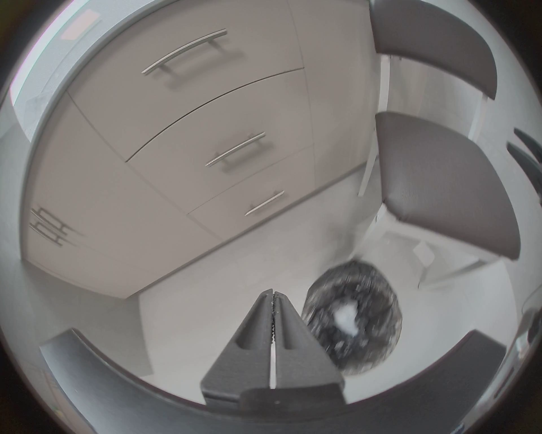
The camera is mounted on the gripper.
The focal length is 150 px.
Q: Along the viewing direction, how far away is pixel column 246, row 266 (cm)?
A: ~63.4 cm
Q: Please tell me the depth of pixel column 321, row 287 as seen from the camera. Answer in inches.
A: ~11.6 in
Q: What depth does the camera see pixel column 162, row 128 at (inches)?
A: ~8.7 in
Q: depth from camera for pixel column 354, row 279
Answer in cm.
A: ~28.6 cm
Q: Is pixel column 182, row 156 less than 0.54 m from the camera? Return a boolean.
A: True
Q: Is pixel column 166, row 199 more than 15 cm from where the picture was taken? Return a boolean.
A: True
